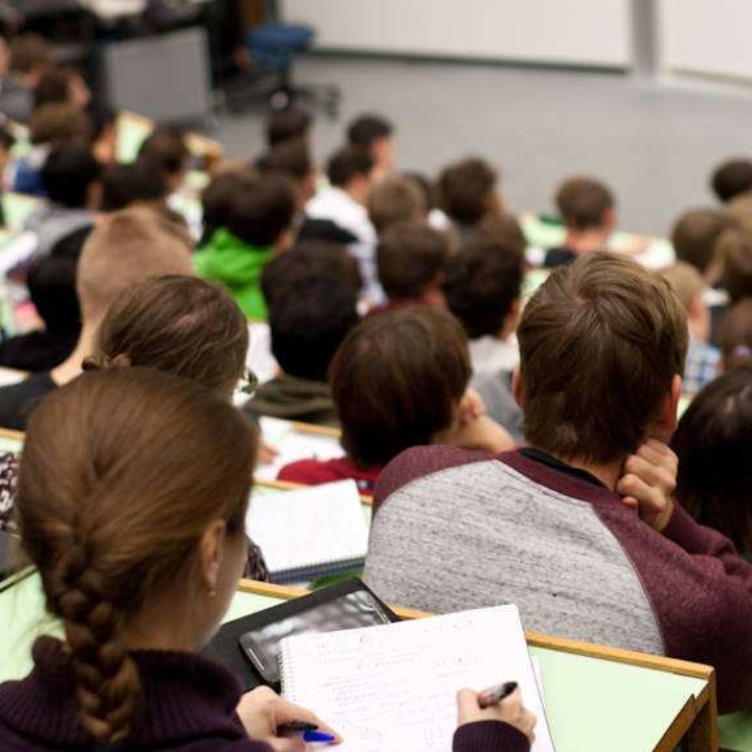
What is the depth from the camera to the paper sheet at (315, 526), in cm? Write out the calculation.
Edge pixels: (246, 529), (369, 529)
Real size parallel to the image plane ≈ 16.4 cm
Size in the image = 369 − 246 = 123 px
Focal length ≈ 1830 px
Depth = focal length × real size ÷ size in the image = 1830 × 16.4 ÷ 123 = 244.0 cm
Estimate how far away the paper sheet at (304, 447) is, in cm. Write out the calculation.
Edge pixels: (262, 442), (340, 442)
Real size parallel to the image plane ≈ 14.0 cm
Size in the image = 340 − 262 = 78 px
Depth = focal length × real size ÷ size in the image = 1830 × 14.0 ÷ 78 = 328.5 cm
